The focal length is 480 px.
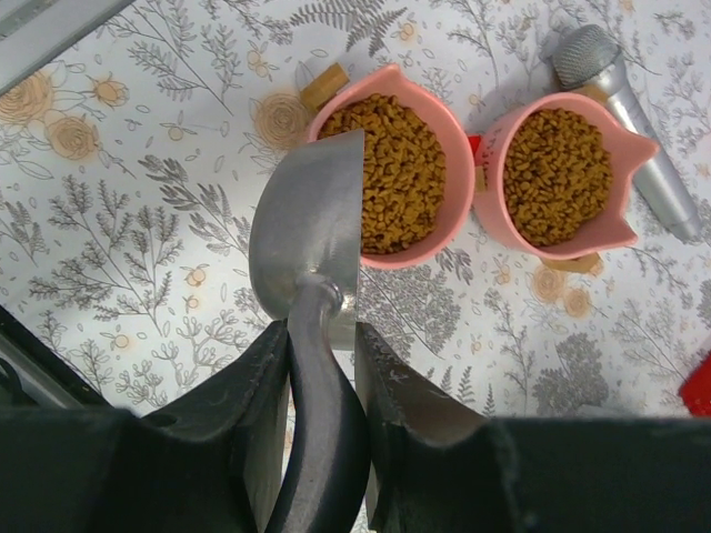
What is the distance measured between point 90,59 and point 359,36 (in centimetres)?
18.9

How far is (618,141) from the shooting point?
390mm

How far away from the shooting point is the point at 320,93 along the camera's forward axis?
314 millimetres

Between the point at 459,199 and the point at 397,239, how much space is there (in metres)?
0.054

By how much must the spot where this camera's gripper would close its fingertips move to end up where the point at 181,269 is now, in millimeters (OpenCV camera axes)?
(-113, -18, 183)

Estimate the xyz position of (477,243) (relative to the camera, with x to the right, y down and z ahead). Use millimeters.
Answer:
(104, -19, 418)

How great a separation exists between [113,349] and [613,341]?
18.01 inches

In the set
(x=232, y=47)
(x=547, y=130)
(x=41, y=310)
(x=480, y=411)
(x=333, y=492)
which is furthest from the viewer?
(x=480, y=411)

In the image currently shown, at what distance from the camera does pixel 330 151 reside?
0.544 ft

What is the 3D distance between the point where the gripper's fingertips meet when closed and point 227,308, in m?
0.215

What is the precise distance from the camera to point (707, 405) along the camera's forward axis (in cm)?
50.8

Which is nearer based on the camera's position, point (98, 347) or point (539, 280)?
point (98, 347)

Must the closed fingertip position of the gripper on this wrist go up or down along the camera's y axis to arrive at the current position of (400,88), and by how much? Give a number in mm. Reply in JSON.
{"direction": "up", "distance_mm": 139}

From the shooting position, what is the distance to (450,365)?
421mm

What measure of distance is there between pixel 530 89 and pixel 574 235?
13.2 cm

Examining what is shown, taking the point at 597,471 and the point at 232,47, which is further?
the point at 232,47

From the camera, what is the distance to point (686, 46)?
1.578 feet

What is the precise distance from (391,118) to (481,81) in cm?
11.7

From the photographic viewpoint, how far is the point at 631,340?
1.630ft

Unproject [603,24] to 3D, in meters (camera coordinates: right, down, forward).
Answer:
(0.224, -0.218, 0.442)

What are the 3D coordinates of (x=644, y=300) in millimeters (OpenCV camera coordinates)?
(293, 35, 498)

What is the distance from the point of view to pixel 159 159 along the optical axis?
1.047 feet

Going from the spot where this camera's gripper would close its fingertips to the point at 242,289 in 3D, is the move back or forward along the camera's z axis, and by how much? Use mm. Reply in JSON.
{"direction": "forward", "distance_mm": 200}

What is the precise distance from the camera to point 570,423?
0.112 feet

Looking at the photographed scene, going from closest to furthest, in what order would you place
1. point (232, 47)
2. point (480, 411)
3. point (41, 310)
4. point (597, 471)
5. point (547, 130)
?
point (597, 471) → point (41, 310) → point (232, 47) → point (547, 130) → point (480, 411)

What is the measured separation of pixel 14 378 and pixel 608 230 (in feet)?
1.467

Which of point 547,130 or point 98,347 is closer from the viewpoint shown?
point 98,347
